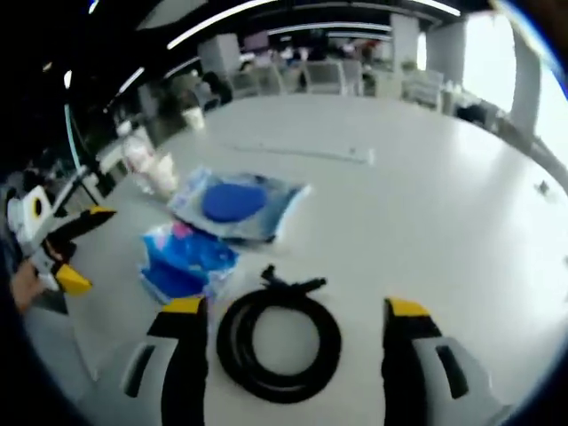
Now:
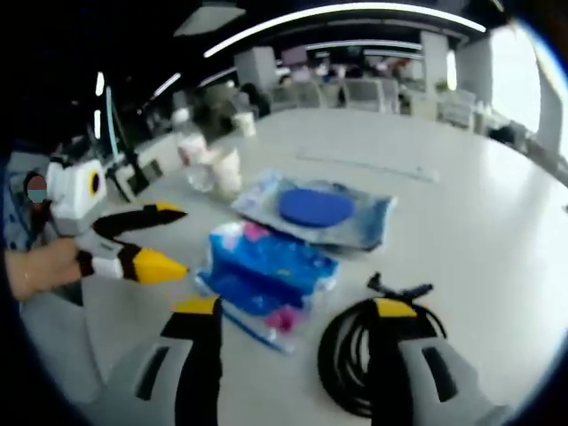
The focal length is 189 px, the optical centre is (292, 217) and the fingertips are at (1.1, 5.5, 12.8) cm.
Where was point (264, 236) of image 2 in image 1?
[188, 234]
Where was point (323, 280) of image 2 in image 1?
[216, 272]
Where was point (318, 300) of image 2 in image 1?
[215, 289]
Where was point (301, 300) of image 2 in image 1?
[203, 289]
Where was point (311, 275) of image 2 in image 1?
[216, 267]
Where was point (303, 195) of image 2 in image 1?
[224, 191]
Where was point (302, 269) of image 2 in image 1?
[212, 262]
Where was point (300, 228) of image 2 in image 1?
[215, 224]
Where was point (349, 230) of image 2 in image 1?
[255, 223]
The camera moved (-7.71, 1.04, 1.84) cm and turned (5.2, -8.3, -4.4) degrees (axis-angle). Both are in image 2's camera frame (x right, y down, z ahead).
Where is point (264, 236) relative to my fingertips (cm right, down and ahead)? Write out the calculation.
Match in image 1: (188, 234)
Lens distortion: too large to triangulate
Depth ≈ 22.1 cm
Right of the camera = (x - centre x) × depth / focal length = (264 - 292) × 22.1 / 189 = -3.3 cm
Down from the camera = (y - centre y) × depth / focal length = (236 - 217) × 22.1 / 189 = 2.2 cm
From the fingertips = (right, down, depth) - fingertips = (-3.3, 2.2, 22.1) - (1.1, 5.5, 12.8) = (-4.4, -3.3, 9.3) cm
Is that point where the fingertips would close? no
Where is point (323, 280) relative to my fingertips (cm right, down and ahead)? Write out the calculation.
Match in image 1: (216, 272)
Lens distortion: too large to triangulate
Depth ≈ 15.6 cm
Right of the camera ≈ 2.7 cm
Down from the camera ≈ 5.5 cm
From the fingertips = (right, down, depth) - fingertips = (2.7, 5.5, 15.6) - (1.1, 5.5, 12.8) = (1.6, 0.0, 2.8) cm
Is that point where the fingertips would close? no
